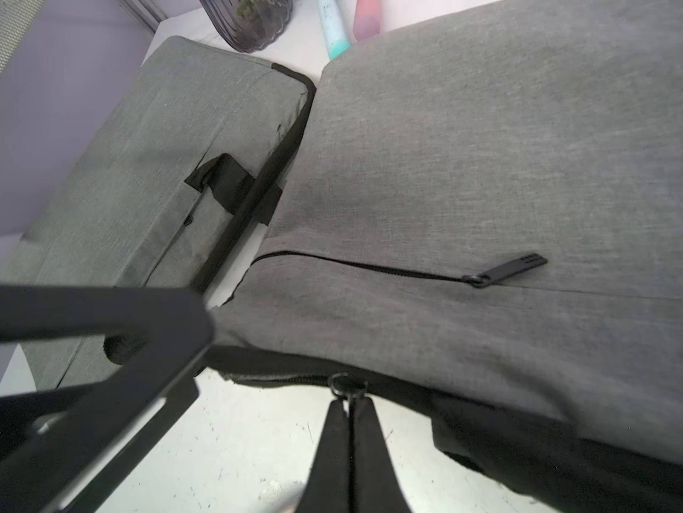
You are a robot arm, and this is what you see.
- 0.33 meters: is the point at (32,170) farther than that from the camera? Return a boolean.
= True
